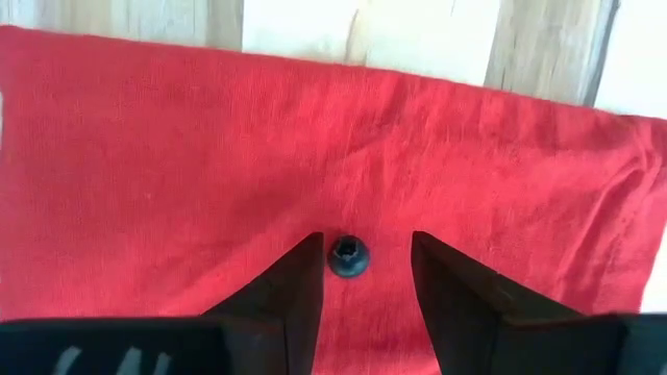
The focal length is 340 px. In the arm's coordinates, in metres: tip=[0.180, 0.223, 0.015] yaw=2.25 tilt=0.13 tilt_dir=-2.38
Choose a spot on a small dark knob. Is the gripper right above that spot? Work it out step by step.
Small dark knob: pixel (348, 258)
Going straight down, the gripper lands at: (370, 235)
Gap right in the image ≈ -0.008 m
Gap up in the image ≈ -0.008 m
Image right, in the arm's axes = (cos(yaw), sin(yaw)) = (cos(2.25), sin(2.25)) = (-0.628, 0.778)
Image up, in the arm's axes = (-sin(yaw), cos(yaw)) = (-0.778, -0.628)
Move = gap right · image right + gap up · image up = -0.008 · (-0.628, 0.778) + (-0.008) · (-0.778, -0.628) = (0.011, -0.001) m
New position = tip + move = (0.180, 0.223) + (0.011, -0.001) = (0.191, 0.222) m
Distance to move = √(0.011² + (-0.001)²) = 0.011 m
Lined up (within 0.02 m)? 0.011 < 0.02, so yes
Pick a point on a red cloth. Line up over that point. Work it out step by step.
Red cloth: pixel (191, 154)
Going straight down, the gripper lands at: (370, 235)
Gap right in the image ≈ -0.060 m
Gap up in the image ≈ 0.027 m
Image right, in the arm's axes = (cos(yaw), sin(yaw)) = (cos(2.25), sin(2.25)) = (-0.628, 0.778)
Image up, in the arm's axes = (-sin(yaw), cos(yaw)) = (-0.778, -0.628)
Move = gap right · image right + gap up · image up = -0.060 · (-0.628, 0.778) + 0.027 · (-0.778, -0.628) = (0.017, -0.064) m
New position = tip + move = (0.180, 0.223) + (0.017, -0.064) = (0.197, 0.159) m
Distance to move = √(0.017² + (-0.064)²) = 0.066 m
Lined up to begin with (within 0.02 m)? 0.066 ≥ 0.02, so no
